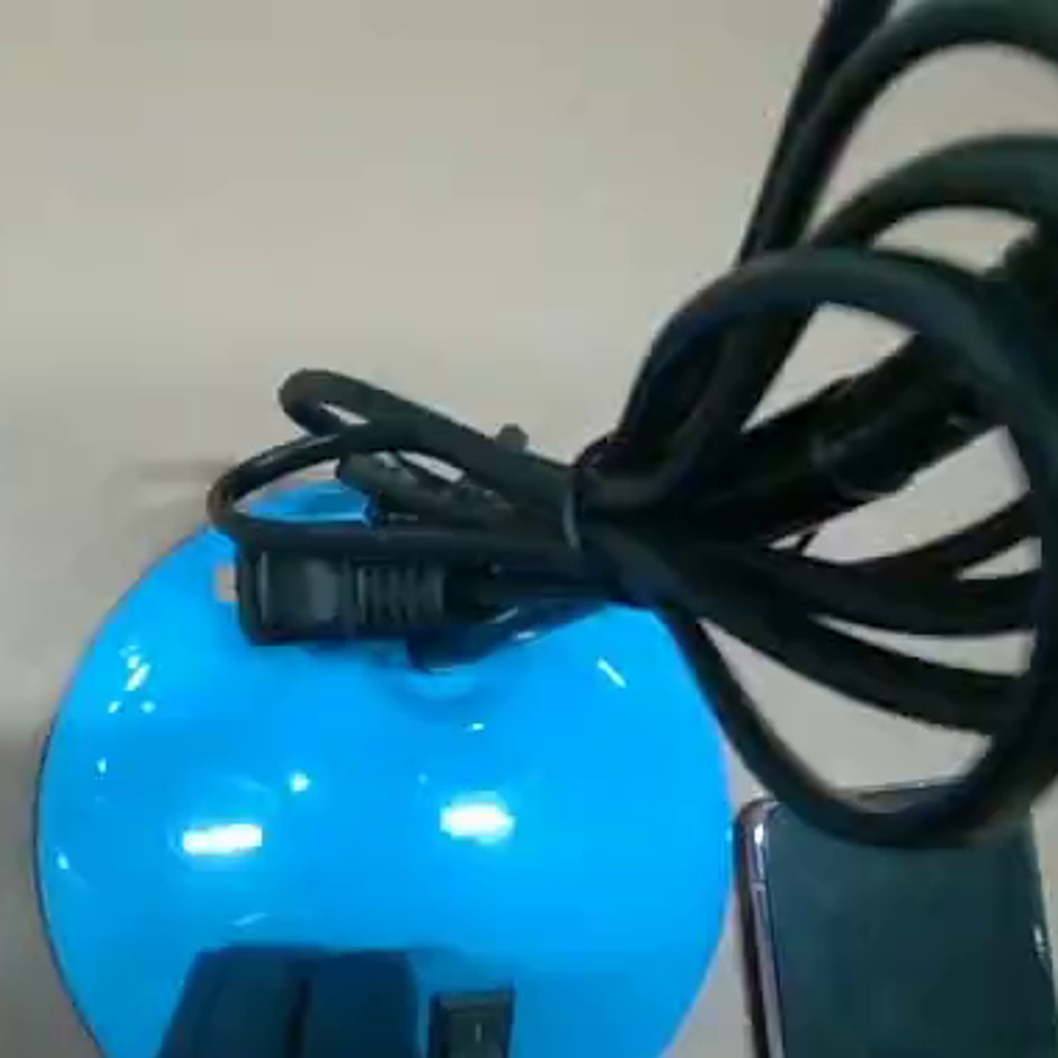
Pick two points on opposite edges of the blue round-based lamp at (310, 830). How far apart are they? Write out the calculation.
Physical size ≈ 13.9 cm
Edge pixels: (40, 779), (723, 909)
Size in pixels = sqrt((723 - 40)^2 + (909 - 779)^2) = 695 px
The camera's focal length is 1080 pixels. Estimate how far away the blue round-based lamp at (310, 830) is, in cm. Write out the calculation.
Distance = focal length * physical size / size in pixels = 1080 * 13.9 / 695 = 21.6 cm
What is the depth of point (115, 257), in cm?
21.4
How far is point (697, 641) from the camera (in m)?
0.10
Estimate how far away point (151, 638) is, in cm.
20.0
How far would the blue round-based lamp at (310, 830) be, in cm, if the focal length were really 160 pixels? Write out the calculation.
Distance = focal length * physical size / size in pixels = 160 * 13.9 / 695 = 3.2 cm
